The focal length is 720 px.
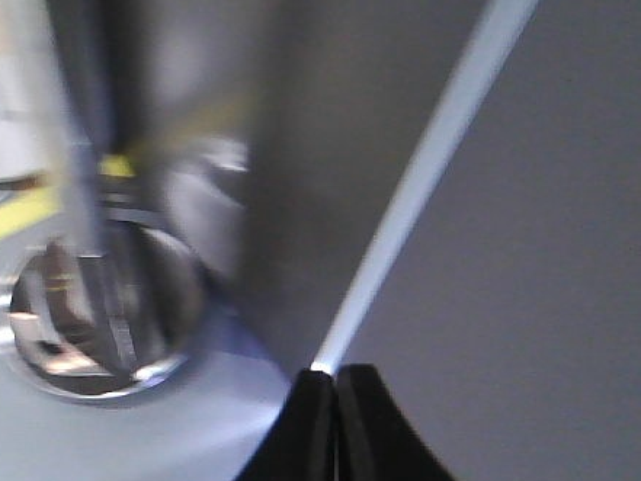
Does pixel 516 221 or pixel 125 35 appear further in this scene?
pixel 125 35

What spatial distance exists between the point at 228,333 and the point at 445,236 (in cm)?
67.6

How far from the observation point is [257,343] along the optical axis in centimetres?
113.5

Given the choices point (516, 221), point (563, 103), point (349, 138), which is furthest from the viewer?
point (349, 138)

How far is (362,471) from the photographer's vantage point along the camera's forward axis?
3.40 inches

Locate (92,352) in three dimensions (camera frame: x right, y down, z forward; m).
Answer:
(-0.342, 0.168, 1.088)

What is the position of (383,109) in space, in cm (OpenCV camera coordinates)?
(4.6, -9.6, 52.7)

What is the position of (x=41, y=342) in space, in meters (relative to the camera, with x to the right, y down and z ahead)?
(-0.416, 0.152, 1.086)

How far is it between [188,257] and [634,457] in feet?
2.679

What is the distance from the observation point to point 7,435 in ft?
3.444

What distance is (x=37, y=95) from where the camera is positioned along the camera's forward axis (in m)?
0.668

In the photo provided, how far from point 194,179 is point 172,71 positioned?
182 millimetres

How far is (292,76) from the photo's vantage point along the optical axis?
0.608 metres

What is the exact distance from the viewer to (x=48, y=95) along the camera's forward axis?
674mm

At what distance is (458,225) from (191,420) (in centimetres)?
69.8

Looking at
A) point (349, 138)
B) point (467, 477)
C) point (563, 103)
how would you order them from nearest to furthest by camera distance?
1. point (563, 103)
2. point (349, 138)
3. point (467, 477)

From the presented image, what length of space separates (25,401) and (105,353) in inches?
5.13

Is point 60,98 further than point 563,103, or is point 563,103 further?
point 60,98

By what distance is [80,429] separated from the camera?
3.502 feet

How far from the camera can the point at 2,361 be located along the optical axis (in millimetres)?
1095

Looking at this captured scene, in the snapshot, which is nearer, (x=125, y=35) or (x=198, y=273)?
(x=125, y=35)

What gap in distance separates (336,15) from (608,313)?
277 mm

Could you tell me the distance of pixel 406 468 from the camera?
85mm
